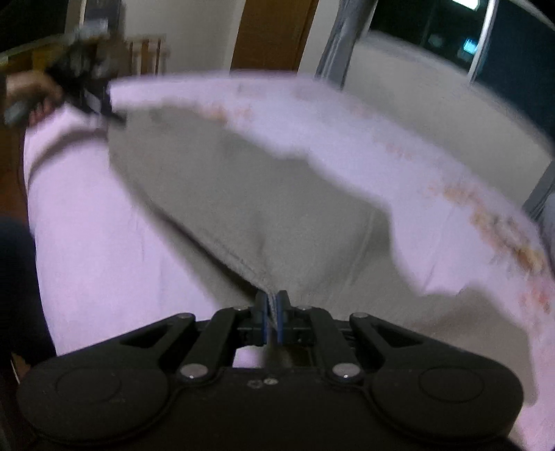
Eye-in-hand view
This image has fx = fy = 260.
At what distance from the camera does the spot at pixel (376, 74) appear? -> 55in
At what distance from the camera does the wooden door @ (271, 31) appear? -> 66in
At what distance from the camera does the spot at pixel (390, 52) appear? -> 50in
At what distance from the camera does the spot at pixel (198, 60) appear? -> 77in
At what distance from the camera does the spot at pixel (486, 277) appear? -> 13in
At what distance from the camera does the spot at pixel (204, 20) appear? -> 66in
